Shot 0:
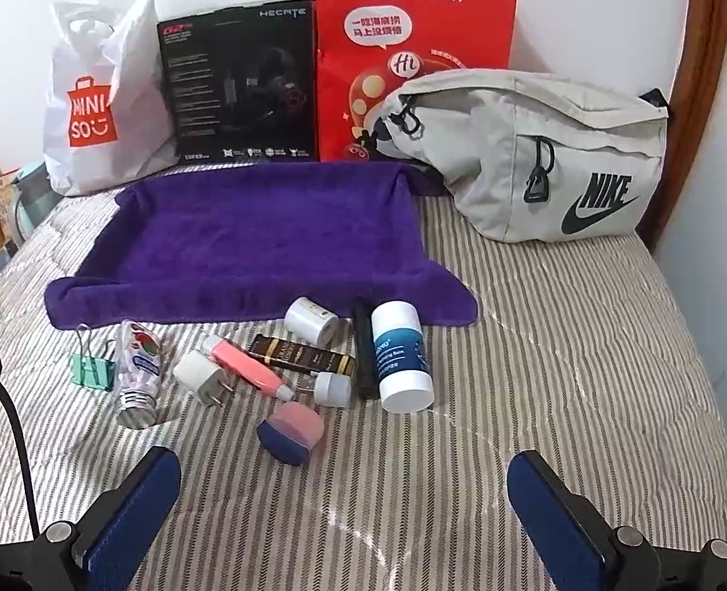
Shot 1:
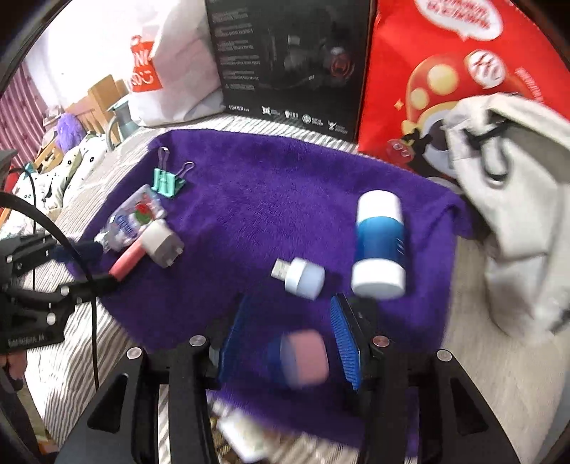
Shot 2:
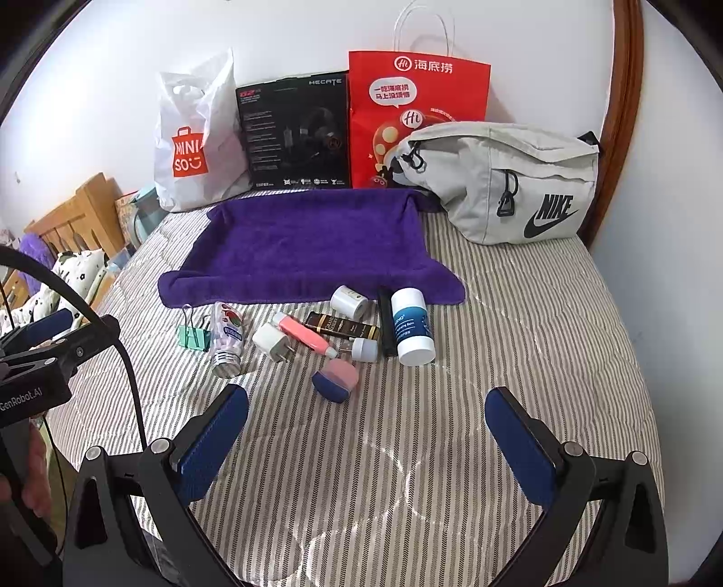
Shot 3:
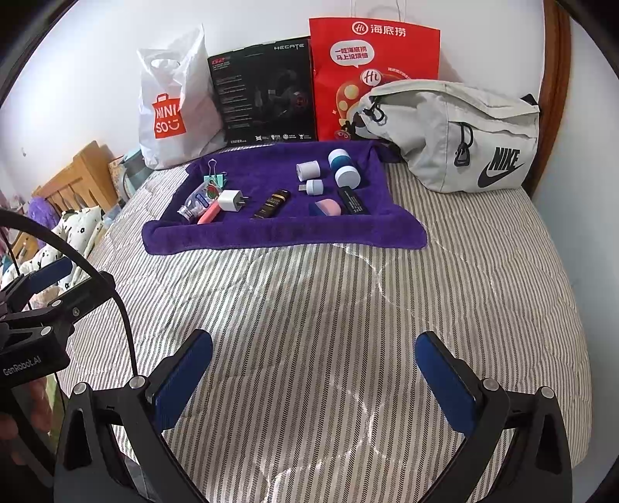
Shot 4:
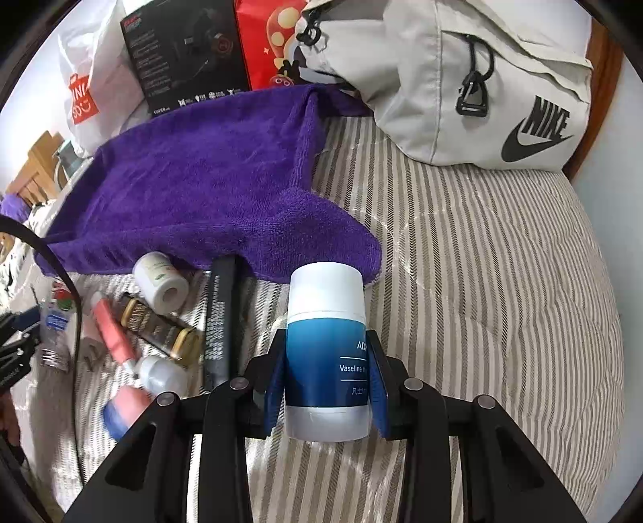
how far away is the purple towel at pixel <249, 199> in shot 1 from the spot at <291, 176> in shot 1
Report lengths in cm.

About 4.7 centimetres.

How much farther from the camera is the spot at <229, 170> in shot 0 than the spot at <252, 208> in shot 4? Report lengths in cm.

26.1 centimetres.

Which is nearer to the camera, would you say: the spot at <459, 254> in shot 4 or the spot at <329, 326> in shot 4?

The spot at <329, 326> in shot 4.

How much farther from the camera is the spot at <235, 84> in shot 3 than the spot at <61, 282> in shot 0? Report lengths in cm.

8.1 centimetres.

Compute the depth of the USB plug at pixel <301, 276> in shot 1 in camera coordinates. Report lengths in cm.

About 13.9 centimetres.

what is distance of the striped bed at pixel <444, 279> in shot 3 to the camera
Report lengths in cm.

About 24.7 centimetres.

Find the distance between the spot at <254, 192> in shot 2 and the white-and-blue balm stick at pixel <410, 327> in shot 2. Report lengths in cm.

About 46.7 centimetres.

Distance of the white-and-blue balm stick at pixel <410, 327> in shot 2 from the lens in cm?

About 26.0 centimetres.

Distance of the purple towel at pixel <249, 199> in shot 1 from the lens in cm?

About 20.1 centimetres.

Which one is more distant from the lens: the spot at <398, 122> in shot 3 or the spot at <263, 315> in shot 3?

The spot at <398, 122> in shot 3.

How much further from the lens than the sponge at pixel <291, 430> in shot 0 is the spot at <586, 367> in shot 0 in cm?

About 6.3 centimetres.

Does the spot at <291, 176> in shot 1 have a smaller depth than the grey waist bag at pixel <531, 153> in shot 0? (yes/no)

Yes.

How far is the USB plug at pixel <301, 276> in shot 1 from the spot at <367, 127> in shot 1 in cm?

About 18.1 centimetres.

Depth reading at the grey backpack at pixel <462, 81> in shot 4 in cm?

About 11.5 centimetres.

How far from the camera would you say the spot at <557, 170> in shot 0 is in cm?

About 33.2 centimetres.

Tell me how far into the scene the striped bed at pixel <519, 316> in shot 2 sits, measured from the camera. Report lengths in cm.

About 30.7 centimetres.

